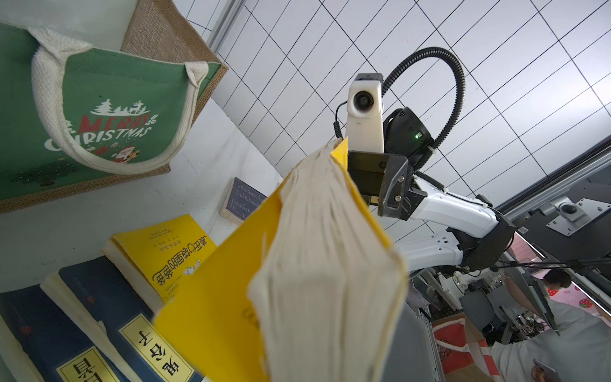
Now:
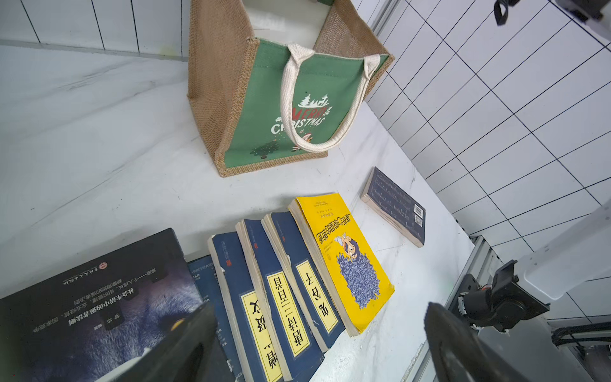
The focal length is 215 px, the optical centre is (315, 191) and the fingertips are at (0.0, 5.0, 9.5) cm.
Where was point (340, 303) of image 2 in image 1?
[197, 348]
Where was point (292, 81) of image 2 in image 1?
[55, 82]
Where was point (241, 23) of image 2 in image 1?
out of view
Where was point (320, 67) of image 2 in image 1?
[114, 66]
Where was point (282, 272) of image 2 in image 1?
[93, 347]
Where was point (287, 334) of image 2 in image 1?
out of view
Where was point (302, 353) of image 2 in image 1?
out of view
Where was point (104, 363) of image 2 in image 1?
out of view
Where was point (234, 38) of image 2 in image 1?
out of view
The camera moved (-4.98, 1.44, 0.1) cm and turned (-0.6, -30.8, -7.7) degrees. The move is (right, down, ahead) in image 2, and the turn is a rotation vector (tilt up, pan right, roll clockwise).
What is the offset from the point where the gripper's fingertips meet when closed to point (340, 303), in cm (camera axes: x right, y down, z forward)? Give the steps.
Same point in image 1: (197, 348)
Lens distortion: small
Corrected for the turn = (197, 348) rotated by (0.6, 30.8, 7.7) degrees = (306, 315)
Parallax in x = 306 − 340 = -34 px
Pixels from centre = 306 − 315 = -9 px
Depth = (focal length × move right − pixels from centre × move ahead) / parallax = (215 × (-4.98) − (-9) × 0.1) / (-34) = (-1070.7 − (-0.9)) / (-34) = -1069.8 / (-34) = 31.5 cm
Right of the camera ≈ 3.5 cm
Down from the camera ≈ 15.3 cm
From the fingertips = (right, down, depth) − fingertips = (3.5, 15.3, 31.5) − (0.0, 5.0, 9.5) = (3.5, 10.3, 22.0) cm
Is that point where the fingertips would close? no
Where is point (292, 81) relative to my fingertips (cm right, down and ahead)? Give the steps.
Same point in image 1: (55, 82)
Lens distortion: small
Corrected for the turn = (55, 82) rotated by (0.6, 30.8, 7.7) degrees = (248, 97)
Parallax in x = 248 − 292 = -44 px
Pixels from centre = 248 − 315 = -67 px
Depth = (focal length × move right − pixels from centre × move ahead) / parallax = (215 × (-4.98) − (-67) × 0.1) / (-44) = (-1070.7 − (-6.7)) / (-44) = -1064 / (-44) = 24.2 cm
Right of the camera ≈ -2.6 cm
Down from the camera ≈ -11.6 cm
From the fingertips = (right, down, depth) − fingertips = (-2.6, -11.6, 24.2) − (0.0, 5.0, 9.5) = (-2.6, -16.6, 14.7) cm
Is that point where the fingertips would close? no
